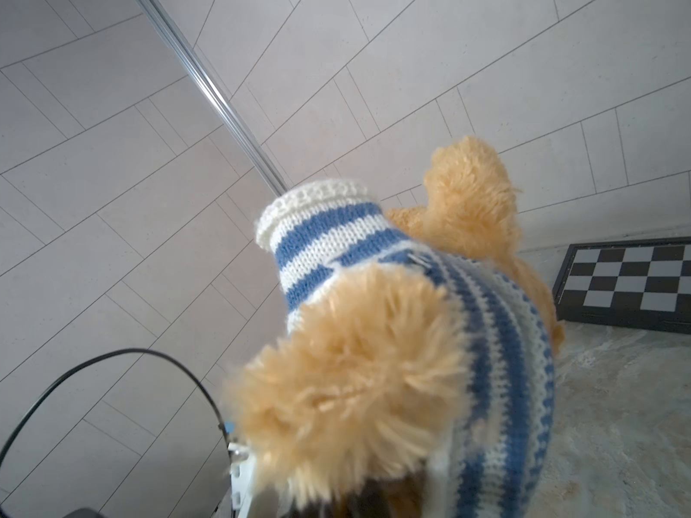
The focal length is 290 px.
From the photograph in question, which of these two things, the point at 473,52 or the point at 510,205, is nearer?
the point at 510,205

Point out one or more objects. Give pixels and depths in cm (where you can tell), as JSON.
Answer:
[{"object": "small chessboard", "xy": [659, 283], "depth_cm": 38.5}, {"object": "sweater", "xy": [507, 358]}]

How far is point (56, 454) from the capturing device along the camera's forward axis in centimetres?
46.4

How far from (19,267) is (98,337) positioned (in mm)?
168

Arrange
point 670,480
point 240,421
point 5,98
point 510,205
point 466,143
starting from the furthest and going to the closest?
1. point 5,98
2. point 670,480
3. point 466,143
4. point 510,205
5. point 240,421

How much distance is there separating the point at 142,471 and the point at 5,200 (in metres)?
0.533

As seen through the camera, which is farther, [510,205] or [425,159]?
[425,159]

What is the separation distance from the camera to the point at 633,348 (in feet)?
1.240

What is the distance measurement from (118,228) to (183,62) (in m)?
0.423

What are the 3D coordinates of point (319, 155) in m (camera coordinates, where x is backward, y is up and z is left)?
(-0.735, 0.236, 0.068)

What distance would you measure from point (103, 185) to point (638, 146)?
3.049 ft

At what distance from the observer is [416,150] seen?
0.613m

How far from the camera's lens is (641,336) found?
0.385 m

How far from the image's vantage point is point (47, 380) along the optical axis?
1.562 ft

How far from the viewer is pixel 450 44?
0.482m

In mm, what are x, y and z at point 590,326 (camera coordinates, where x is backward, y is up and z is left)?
(-427, -92, -348)

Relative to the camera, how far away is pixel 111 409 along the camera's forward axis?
20.72 inches

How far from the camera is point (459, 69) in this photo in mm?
497
